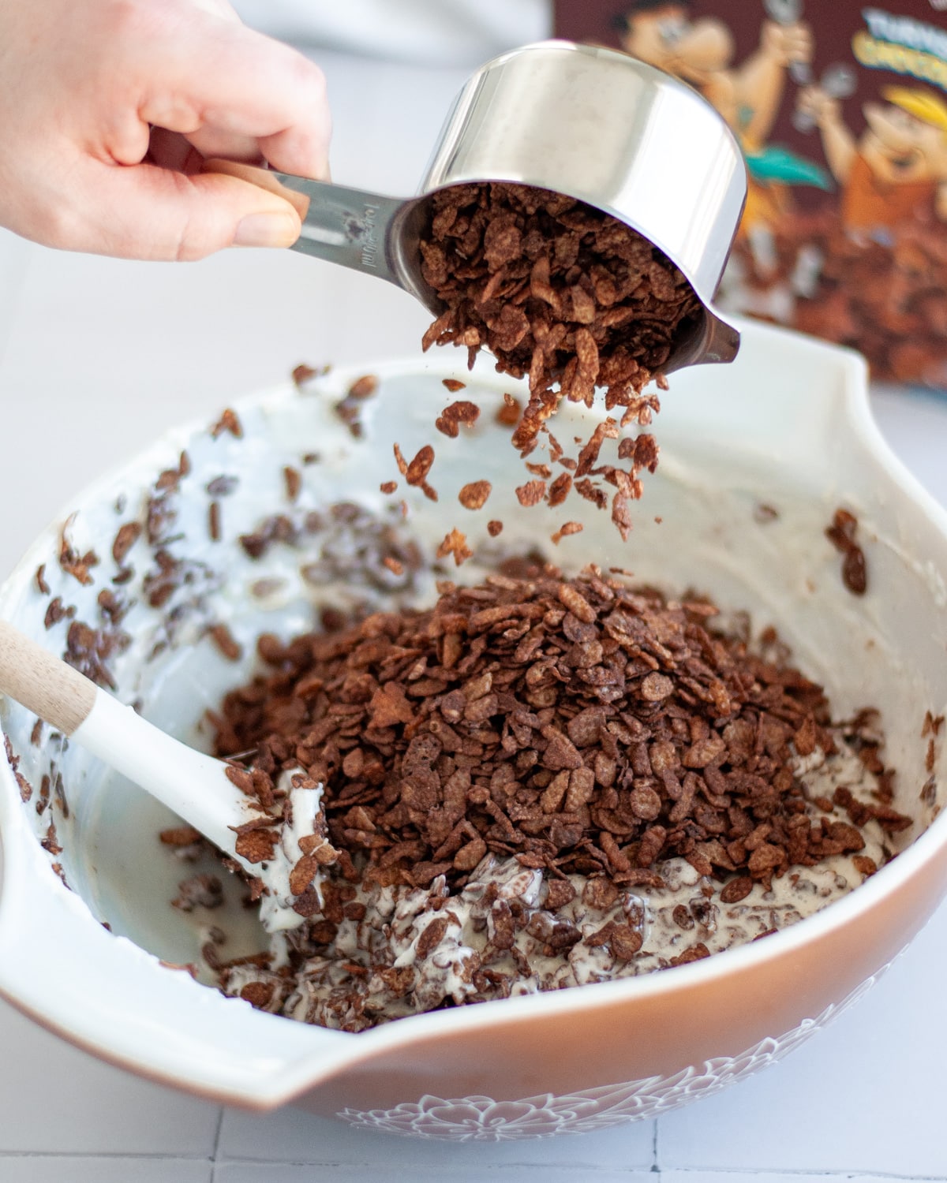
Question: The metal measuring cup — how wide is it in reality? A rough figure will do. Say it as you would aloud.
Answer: Eight centimetres

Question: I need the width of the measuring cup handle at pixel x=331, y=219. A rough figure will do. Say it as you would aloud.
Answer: Two centimetres

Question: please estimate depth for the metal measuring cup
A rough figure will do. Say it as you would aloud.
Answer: Forty-two centimetres

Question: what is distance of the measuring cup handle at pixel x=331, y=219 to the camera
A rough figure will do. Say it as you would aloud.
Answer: Forty-six centimetres

